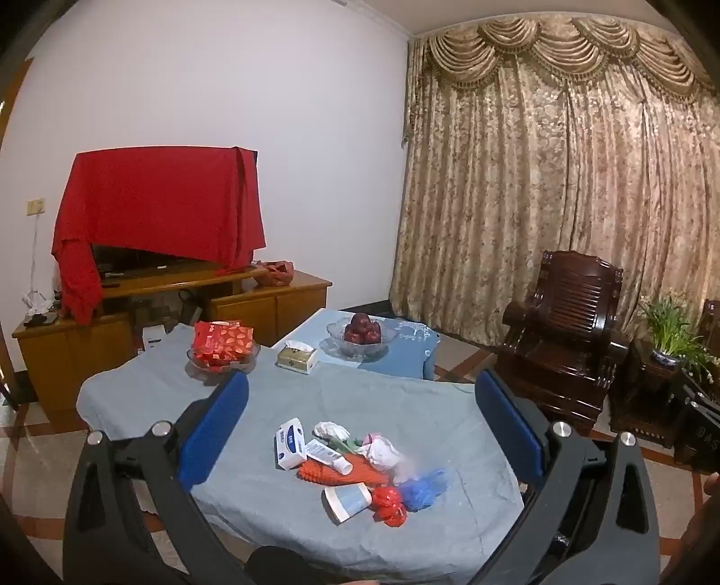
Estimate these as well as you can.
how wide would u say the tissue box at [296, 356] is
A. 7 cm
B. 3 cm
C. 13 cm
C
The tissue box at [296, 356] is how far from the camera?
A. 88 cm
B. 20 cm
C. 9 cm
D. 42 cm
A
